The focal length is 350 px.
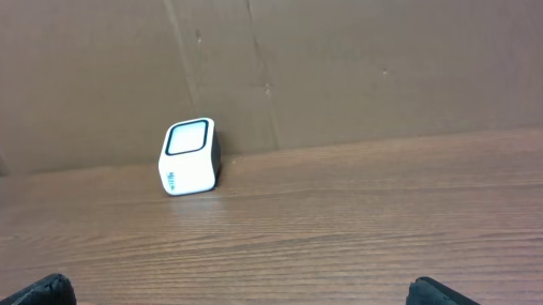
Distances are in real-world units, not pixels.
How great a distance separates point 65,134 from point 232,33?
482mm

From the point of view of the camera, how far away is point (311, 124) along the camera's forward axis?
0.625m

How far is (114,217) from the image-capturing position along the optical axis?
534 mm

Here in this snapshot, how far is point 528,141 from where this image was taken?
0.508 m

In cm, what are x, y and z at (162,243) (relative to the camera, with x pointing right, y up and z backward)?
(-14.5, -12.1, -44.6)

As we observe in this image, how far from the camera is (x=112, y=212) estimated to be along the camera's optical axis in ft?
1.816

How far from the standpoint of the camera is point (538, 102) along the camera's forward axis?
1.750 feet

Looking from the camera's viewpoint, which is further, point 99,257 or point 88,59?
point 88,59

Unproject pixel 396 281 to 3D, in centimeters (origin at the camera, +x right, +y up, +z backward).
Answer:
(11.3, -11.8, -32.1)

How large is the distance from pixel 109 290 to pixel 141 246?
0.078 m

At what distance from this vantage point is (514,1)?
0.487 m

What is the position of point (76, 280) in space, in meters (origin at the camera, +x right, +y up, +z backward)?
(-0.241, -0.159, -0.404)

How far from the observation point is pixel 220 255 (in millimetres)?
401

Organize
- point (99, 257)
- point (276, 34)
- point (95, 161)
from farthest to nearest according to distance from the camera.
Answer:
point (95, 161) → point (276, 34) → point (99, 257)

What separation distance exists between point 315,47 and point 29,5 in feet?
1.852

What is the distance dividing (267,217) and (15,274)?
354 mm

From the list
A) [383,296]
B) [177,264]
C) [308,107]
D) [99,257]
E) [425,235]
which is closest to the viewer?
[383,296]

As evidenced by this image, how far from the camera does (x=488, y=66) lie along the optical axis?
52.6cm

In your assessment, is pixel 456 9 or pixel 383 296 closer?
pixel 383 296

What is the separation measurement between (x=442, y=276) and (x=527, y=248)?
0.085m

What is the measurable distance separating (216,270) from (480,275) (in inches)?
9.93

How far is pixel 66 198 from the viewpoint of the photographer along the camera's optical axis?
644mm
